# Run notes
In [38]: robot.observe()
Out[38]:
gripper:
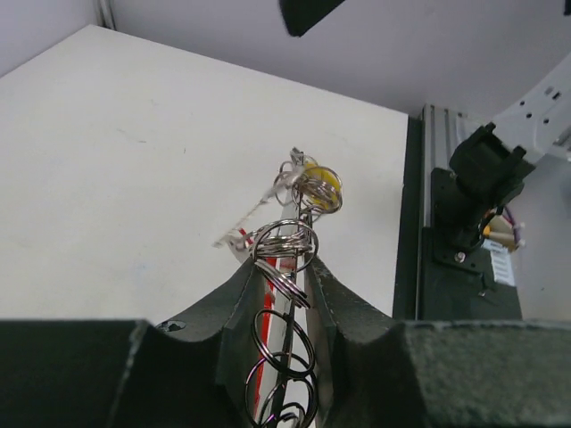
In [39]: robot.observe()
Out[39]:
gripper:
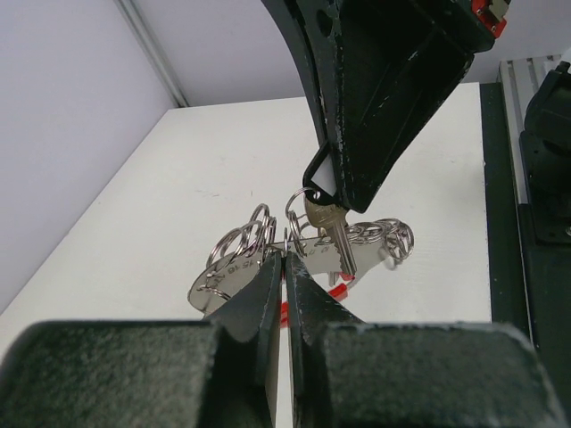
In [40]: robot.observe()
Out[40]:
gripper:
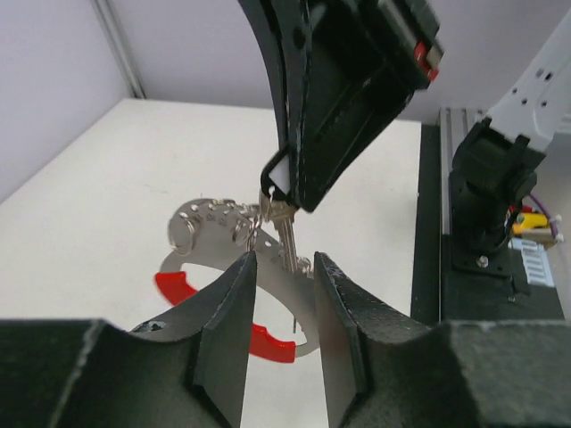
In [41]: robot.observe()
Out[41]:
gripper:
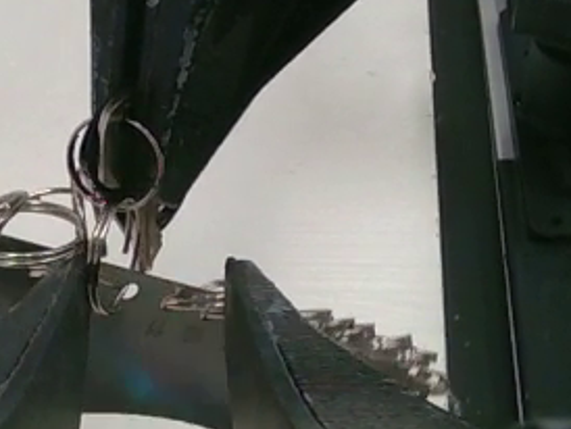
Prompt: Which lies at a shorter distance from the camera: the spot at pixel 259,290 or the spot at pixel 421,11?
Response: The spot at pixel 259,290.

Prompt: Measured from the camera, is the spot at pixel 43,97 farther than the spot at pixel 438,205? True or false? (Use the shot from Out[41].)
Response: True.

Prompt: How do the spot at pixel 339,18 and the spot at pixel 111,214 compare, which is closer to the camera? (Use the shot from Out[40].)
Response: The spot at pixel 339,18.

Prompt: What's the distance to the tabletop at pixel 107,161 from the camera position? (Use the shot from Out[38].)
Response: 50.3 cm.

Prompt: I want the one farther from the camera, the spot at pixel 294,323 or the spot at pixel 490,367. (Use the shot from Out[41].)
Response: The spot at pixel 490,367.

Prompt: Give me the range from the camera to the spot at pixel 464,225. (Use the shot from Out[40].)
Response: 48.0 cm.

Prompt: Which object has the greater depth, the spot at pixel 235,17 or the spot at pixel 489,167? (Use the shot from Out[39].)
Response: The spot at pixel 235,17.

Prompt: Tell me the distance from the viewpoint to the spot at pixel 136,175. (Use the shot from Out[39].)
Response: 71.9 cm.

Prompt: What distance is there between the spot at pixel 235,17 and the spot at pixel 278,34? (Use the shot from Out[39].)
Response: 9.7 cm.

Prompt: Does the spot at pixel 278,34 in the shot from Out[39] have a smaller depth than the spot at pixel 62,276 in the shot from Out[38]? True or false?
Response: False.

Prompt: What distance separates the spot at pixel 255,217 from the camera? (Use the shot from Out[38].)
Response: 48.1 cm.

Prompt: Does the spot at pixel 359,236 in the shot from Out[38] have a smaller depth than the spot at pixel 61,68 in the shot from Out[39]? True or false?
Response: True.

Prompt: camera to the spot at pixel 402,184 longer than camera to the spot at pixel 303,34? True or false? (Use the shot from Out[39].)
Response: True.

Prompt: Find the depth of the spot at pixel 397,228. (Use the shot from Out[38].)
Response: 50.9 cm.

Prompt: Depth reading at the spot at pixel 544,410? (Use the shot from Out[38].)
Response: 2.9 cm.

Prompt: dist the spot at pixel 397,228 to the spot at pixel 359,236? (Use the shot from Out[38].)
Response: 6.4 cm.

